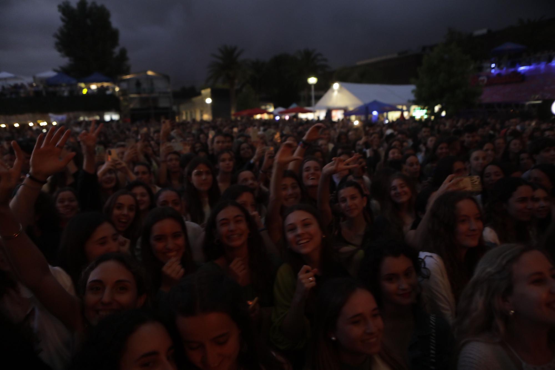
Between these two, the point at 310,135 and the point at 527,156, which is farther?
the point at 527,156

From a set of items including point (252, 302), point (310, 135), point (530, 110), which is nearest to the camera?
point (252, 302)

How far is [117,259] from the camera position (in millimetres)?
2244

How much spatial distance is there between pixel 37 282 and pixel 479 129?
45.1 ft

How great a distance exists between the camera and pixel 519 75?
2966cm

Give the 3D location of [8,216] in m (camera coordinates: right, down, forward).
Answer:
(-1.34, 0.16, 1.98)

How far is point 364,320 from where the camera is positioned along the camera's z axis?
2.01 meters

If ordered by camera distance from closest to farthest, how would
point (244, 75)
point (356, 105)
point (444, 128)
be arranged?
point (444, 128) → point (356, 105) → point (244, 75)

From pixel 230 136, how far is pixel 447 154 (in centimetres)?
441

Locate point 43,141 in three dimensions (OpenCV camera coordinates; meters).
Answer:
(-1.49, -0.28, 2.54)

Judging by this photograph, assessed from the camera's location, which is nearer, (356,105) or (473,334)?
(473,334)

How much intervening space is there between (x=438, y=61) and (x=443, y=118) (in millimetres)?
6650

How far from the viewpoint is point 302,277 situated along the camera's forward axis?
2.33m

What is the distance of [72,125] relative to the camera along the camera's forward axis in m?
22.3

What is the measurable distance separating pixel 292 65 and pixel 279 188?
55.2m

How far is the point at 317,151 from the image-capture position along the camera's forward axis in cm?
684

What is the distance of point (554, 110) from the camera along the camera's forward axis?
1093 centimetres

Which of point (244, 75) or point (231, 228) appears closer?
point (231, 228)

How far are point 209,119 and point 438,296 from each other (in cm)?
5302

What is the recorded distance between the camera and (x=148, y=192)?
458cm

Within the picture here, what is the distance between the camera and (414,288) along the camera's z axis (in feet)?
7.98

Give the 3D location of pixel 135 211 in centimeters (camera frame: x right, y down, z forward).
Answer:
(-142, 26, 397)

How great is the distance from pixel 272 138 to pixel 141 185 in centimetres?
777
